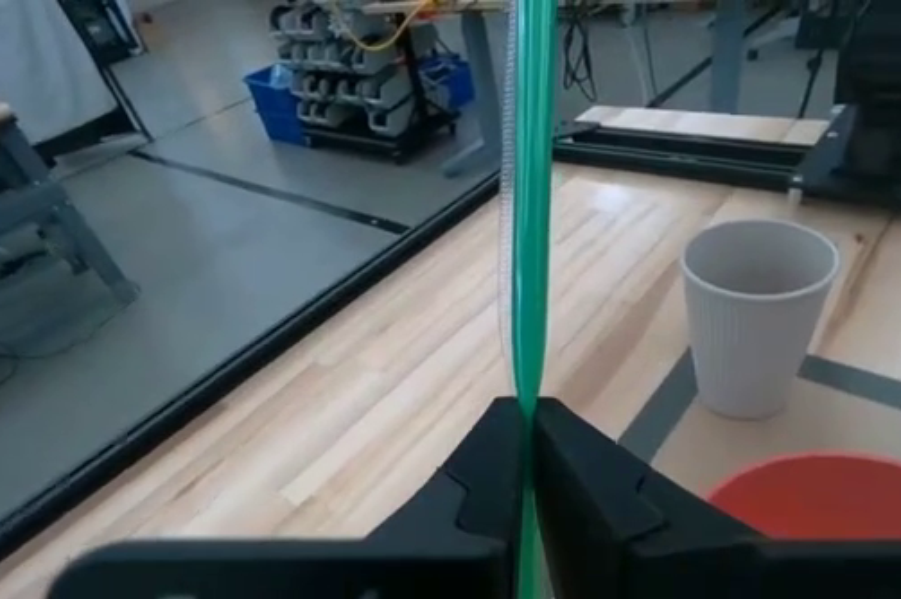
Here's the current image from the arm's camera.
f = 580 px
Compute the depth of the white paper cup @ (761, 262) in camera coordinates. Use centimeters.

Depth: 36.4 cm.

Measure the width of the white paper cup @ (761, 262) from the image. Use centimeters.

I'd say 7.5 cm.

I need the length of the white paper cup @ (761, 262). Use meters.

I make the white paper cup @ (761, 262) about 0.124 m.

